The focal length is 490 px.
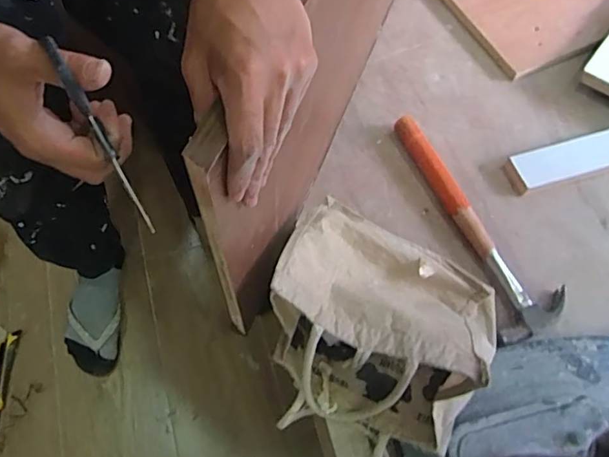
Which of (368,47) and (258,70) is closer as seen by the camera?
(258,70)

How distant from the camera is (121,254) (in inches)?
39.56

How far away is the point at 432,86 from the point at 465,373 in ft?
1.588

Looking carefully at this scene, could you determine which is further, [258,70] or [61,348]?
[61,348]

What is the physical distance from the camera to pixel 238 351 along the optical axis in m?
0.952

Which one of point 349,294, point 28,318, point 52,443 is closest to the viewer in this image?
point 349,294

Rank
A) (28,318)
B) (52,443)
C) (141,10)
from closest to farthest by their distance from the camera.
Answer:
(141,10) → (52,443) → (28,318)

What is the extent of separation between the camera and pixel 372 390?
0.528m

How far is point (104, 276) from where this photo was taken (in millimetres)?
929

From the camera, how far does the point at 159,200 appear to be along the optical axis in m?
1.055

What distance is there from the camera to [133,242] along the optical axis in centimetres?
102.9

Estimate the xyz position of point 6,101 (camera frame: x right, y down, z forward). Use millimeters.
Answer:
(-194, -83, 309)

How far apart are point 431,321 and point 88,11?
53.3cm

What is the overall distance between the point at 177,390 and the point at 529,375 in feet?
2.067

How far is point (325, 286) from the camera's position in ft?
1.633

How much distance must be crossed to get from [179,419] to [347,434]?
497 mm

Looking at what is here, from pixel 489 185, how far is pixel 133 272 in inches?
27.52

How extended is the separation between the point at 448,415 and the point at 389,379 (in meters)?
0.067

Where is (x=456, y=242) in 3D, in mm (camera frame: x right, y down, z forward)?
(196, 18, 659)

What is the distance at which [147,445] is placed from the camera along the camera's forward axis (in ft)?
2.880

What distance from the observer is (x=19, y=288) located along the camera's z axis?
984mm

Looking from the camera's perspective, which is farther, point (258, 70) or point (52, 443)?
point (52, 443)

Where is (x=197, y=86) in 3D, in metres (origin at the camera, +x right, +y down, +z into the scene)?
(-0.072, -0.095, 0.330)
